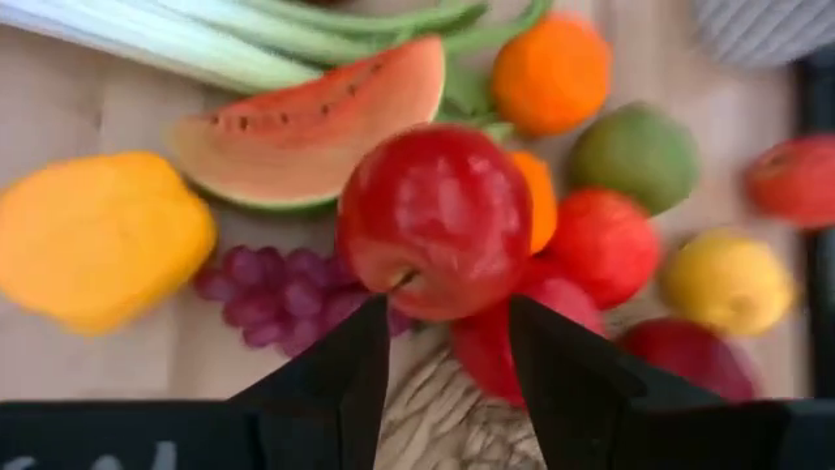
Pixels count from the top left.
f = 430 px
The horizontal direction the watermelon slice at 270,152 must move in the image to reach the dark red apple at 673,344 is right.
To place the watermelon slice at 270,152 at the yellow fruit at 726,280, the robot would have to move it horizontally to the right in the image.
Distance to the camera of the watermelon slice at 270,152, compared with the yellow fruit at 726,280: closer.
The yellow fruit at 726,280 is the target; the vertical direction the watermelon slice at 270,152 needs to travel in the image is down.
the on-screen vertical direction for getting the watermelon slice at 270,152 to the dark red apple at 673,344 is down
